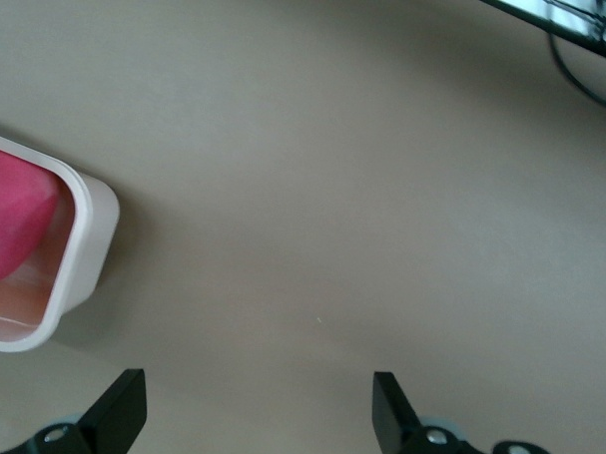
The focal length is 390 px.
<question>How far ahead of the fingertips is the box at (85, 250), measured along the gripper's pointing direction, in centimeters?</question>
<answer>Around 30.5cm</answer>
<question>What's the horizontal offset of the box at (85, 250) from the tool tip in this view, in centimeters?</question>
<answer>23.2cm left</answer>
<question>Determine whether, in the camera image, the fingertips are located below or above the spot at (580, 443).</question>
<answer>Above</answer>
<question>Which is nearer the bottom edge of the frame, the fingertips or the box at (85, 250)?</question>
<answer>The fingertips</answer>
